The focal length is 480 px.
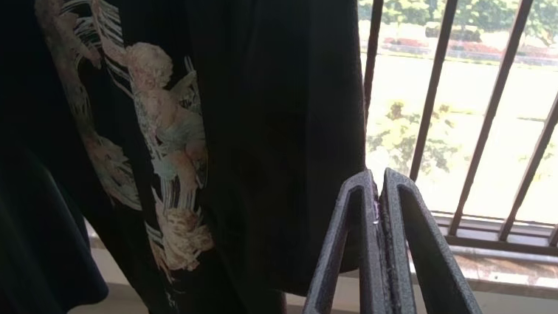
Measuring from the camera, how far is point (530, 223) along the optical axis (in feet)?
3.83

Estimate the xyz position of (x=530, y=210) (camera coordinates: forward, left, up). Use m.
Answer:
(1.144, -0.634, -0.133)

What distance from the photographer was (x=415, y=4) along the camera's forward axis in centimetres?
88.2

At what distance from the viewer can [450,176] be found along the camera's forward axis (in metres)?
1.11

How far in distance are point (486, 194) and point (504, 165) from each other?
3.90 inches

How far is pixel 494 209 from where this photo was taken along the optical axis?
1157 mm

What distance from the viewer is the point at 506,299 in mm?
1149

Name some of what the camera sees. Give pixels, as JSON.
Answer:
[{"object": "black T-shirt", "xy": [105, 156]}]

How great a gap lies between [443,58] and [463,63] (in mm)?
46

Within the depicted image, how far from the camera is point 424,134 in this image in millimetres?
1016

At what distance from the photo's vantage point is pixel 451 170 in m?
1.10

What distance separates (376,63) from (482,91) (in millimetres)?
225

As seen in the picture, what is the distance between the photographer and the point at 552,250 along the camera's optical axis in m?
1.13

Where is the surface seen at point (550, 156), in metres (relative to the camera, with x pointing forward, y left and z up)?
(1.031, -0.614, 0.004)
